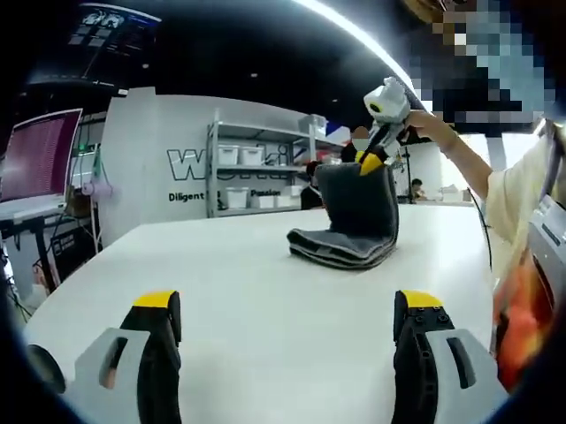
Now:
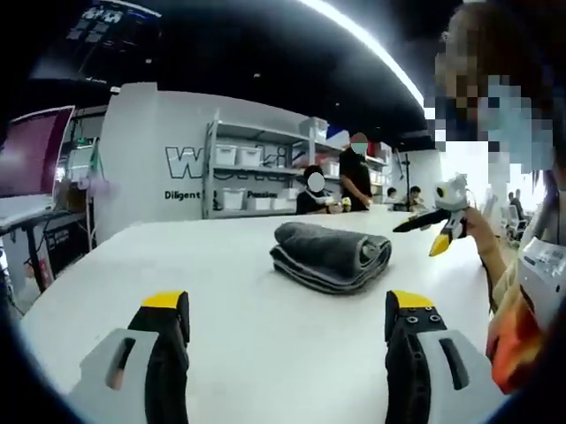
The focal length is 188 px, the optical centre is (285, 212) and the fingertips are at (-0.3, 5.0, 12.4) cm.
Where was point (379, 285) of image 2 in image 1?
[388, 269]
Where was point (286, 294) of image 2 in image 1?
[292, 284]
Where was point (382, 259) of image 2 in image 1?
[390, 246]
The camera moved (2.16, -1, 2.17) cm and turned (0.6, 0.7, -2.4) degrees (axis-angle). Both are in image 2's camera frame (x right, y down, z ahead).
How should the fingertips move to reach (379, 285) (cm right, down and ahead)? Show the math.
Match in image 1: (388, 269)
Lens distortion: too large to triangulate
Estimated depth ≈ 25.5 cm
Right of the camera ≈ 14.9 cm
Down from the camera ≈ 11.7 cm
From the fingertips = (right, down, depth) - fingertips = (14.9, 11.7, 25.5) - (-0.3, 5.0, 12.4) = (15.2, 6.7, 13.1) cm
Between the fingers? no
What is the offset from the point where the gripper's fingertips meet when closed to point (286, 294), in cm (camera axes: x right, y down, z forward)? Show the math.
Match in image 1: (292, 284)
Lens distortion: small
Corrected for the turn = (292, 284) rotated by (-0.6, -0.7, 2.4) degrees = (287, 286)
Disparity in y = 286 - 294 = -8 px, too small to triangulate
Estimated depth ≈ 24.9 cm
Right of the camera ≈ 0.0 cm
Down from the camera ≈ 11.7 cm
From the fingertips = (right, down, depth) - fingertips = (0.0, 11.7, 24.9) - (-0.3, 5.0, 12.4) = (0.3, 6.7, 12.5) cm
Between the fingers? no
